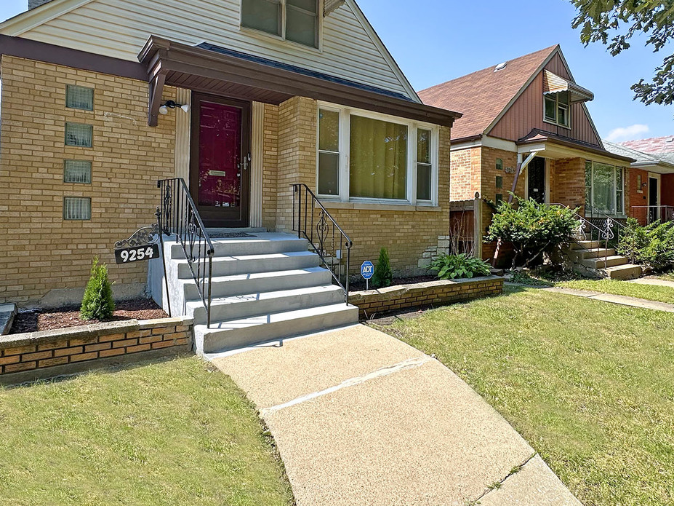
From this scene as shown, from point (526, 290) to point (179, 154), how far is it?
23.7 feet

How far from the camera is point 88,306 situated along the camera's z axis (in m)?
5.16

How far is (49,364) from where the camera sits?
13.9ft

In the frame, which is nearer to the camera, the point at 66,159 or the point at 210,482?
the point at 210,482

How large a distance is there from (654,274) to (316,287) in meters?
11.0

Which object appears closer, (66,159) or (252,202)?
(66,159)

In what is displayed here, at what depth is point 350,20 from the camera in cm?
893

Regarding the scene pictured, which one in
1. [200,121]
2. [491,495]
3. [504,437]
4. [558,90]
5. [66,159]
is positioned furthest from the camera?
[558,90]

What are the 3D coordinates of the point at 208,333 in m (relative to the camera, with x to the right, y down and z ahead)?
(-1.35, 0.82, 4.68)

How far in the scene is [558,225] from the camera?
1036 cm

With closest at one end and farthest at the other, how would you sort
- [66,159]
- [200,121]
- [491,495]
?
[491,495] < [66,159] < [200,121]

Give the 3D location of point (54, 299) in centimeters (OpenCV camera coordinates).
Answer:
(-388, 59, 615)

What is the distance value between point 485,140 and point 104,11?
31.8 ft

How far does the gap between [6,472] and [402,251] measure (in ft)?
22.9

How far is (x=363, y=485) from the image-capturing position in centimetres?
281

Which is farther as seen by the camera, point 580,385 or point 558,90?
point 558,90

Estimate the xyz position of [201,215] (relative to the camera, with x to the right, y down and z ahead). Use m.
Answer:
(-2.32, -0.69, 7.44)

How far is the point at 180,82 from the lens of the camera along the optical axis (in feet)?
21.7

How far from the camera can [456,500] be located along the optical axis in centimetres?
269

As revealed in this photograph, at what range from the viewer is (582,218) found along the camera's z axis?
1309 centimetres

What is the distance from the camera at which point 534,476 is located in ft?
9.50

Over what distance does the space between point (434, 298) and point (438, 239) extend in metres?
2.47

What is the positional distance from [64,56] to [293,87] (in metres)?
3.32
